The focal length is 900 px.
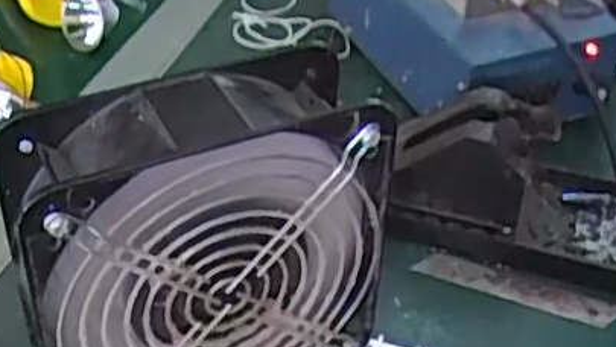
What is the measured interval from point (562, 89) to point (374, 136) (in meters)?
0.249

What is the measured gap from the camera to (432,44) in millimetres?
568

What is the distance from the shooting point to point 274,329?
1.272 ft

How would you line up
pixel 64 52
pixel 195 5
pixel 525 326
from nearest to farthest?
pixel 525 326 → pixel 64 52 → pixel 195 5

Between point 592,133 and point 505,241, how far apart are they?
5.42 inches

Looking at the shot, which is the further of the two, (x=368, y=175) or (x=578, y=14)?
(x=578, y=14)

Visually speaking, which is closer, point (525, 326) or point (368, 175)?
point (368, 175)

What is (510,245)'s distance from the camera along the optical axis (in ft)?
1.599

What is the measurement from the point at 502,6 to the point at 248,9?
20.1 cm

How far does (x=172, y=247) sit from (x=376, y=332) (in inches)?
5.98

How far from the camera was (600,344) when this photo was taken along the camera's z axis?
0.454 m

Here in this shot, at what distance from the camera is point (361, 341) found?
0.431 metres

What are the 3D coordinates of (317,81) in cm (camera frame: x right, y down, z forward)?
(0.4, -3.9, 38.0)

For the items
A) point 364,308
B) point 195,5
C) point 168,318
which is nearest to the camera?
point 168,318

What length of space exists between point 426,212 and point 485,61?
9.7cm

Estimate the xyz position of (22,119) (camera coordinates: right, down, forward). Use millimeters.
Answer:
(-106, -20, 329)

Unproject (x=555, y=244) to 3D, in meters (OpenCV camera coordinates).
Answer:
(0.133, 0.038, 0.498)

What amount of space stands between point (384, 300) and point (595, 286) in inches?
4.30

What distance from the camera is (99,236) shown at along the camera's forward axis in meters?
0.309

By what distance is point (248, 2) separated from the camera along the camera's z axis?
0.702 m

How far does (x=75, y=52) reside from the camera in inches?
26.60

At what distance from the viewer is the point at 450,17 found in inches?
22.54

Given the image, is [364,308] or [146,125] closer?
[146,125]
